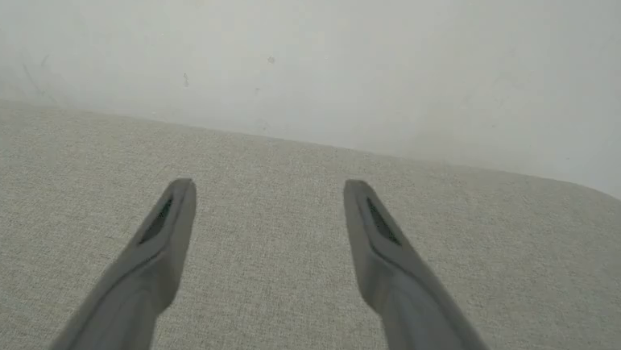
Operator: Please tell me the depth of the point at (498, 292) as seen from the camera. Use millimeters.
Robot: 306 mm.
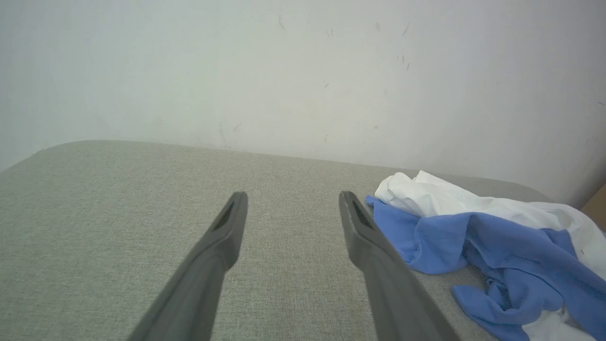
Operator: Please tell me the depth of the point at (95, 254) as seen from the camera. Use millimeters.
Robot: 206 mm.
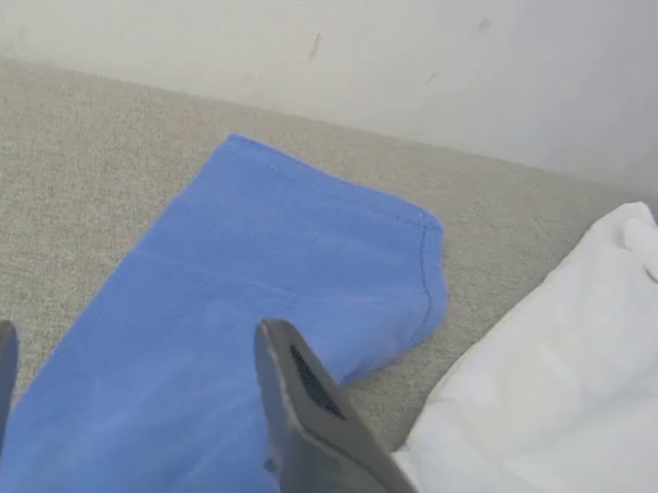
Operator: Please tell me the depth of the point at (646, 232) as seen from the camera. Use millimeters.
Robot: 340 mm.
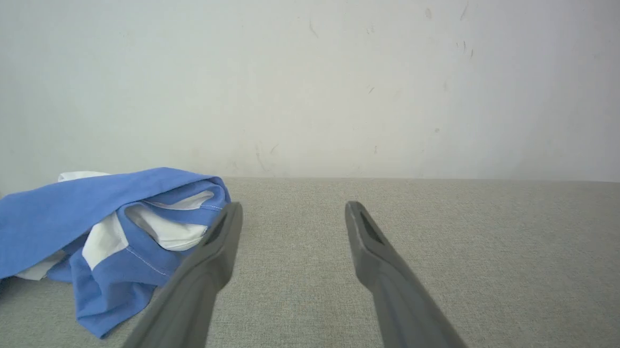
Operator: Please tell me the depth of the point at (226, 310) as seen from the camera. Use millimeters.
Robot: 228 mm.
